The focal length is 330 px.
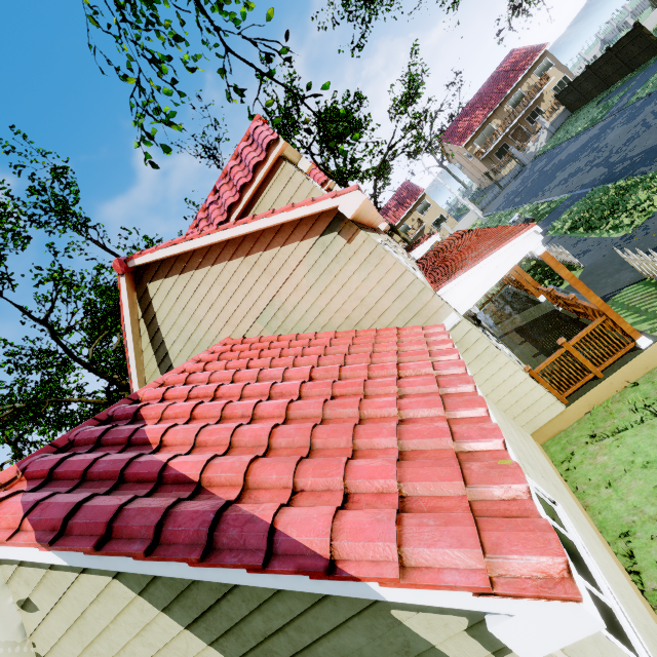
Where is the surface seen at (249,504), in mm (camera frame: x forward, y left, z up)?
(2457, 587, -1317)

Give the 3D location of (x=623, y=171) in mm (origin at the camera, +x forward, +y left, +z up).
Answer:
(13742, -12346, 6549)

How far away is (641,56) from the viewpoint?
22.7m

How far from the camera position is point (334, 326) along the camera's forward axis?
23.3ft

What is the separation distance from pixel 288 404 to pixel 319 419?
0.49 m

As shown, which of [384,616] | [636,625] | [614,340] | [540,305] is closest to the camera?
[384,616]

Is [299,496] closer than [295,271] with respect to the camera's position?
Yes

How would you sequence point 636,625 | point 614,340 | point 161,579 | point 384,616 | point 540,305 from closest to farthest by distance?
point 384,616, point 161,579, point 636,625, point 614,340, point 540,305

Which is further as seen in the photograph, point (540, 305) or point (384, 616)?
point (540, 305)

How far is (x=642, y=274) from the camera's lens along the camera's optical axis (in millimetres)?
8031

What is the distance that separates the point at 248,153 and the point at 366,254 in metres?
3.49

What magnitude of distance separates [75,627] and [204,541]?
94.6 inches

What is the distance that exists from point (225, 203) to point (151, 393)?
4403mm

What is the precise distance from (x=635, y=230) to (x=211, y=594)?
13.4 m

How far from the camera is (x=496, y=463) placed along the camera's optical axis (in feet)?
8.34

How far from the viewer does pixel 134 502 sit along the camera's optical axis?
8.61 feet

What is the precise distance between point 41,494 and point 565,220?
1853cm

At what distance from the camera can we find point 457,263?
752cm

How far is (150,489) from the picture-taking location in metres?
2.85

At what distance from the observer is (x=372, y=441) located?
3.06 metres

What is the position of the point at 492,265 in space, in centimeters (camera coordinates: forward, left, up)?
(621, -310, 119)

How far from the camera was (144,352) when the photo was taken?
827cm

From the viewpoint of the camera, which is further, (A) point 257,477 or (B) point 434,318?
(B) point 434,318
